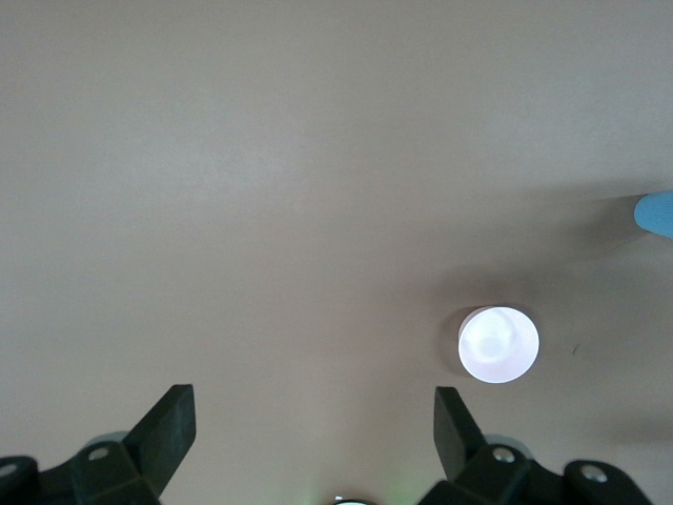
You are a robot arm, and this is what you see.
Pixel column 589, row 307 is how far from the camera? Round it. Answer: The camera sees pixel column 589, row 307 at a depth of 63 cm.
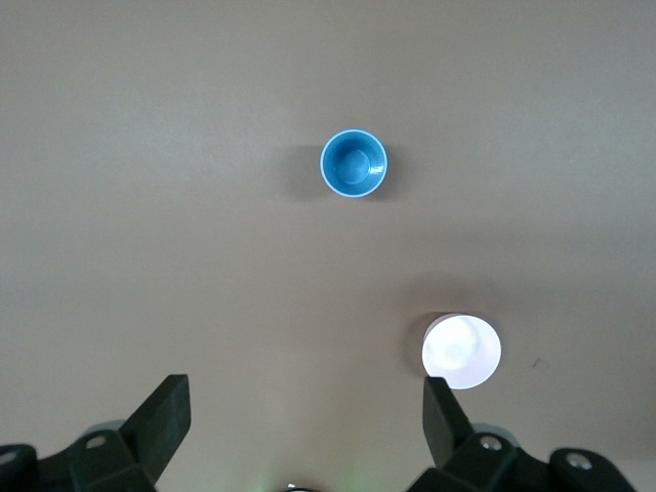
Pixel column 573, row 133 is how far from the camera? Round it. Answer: The camera sees pixel column 573, row 133 at a depth of 58 cm.
